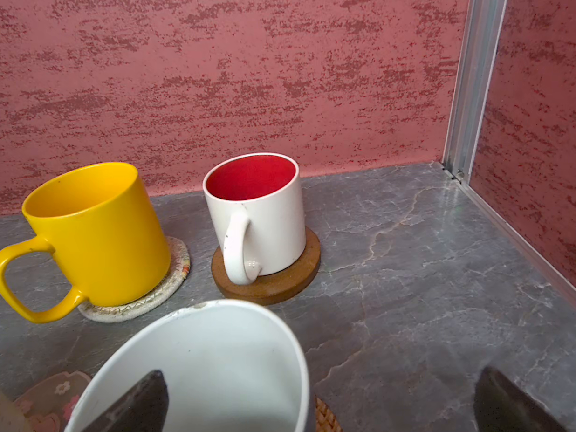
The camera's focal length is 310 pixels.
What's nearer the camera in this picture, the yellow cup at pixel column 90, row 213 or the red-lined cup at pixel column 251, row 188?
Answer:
The yellow cup is nearer.
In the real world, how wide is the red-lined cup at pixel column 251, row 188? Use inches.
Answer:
That'd be about 3.0 in.
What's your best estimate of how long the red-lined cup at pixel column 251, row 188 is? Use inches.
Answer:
I'd put the red-lined cup at pixel column 251, row 188 at 4.3 in.
